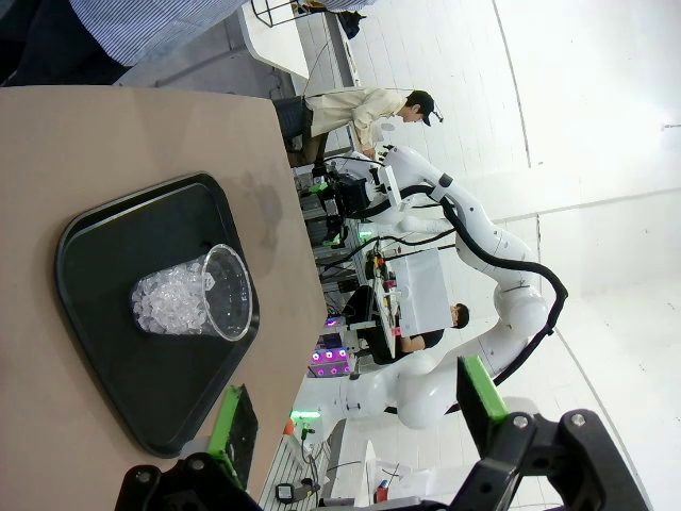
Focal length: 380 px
(1) Quick one: the iced cup seen at (193, 299) nearer the lens than point (674, 352)? Yes or no?
Solution: Yes.
(2) depth from camera for point (608, 341)
Round it.
Solution: 3.1 m.
(3) Is point (651, 476) further away from the camera than point (603, 184)? Yes or no?
Solution: No.
(4) What's the distance from my viewpoint to point (382, 46)? Round it.
Solution: 3.4 m.
(5) Guess how far point (599, 215) is from the lens. Round it.
Solution: 3.5 m.
